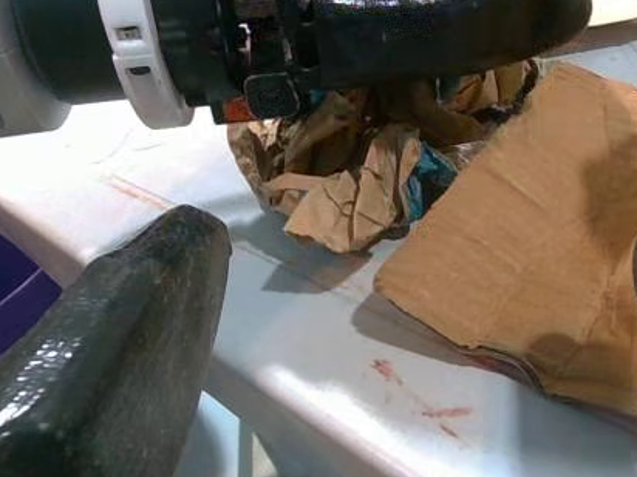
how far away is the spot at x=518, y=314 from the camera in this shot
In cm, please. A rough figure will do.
13
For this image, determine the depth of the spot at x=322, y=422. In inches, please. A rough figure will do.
5
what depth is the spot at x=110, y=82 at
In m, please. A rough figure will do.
0.16
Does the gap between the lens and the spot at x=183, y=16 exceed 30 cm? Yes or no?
No
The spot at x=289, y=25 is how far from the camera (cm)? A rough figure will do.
13
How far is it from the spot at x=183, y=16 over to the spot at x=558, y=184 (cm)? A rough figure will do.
10
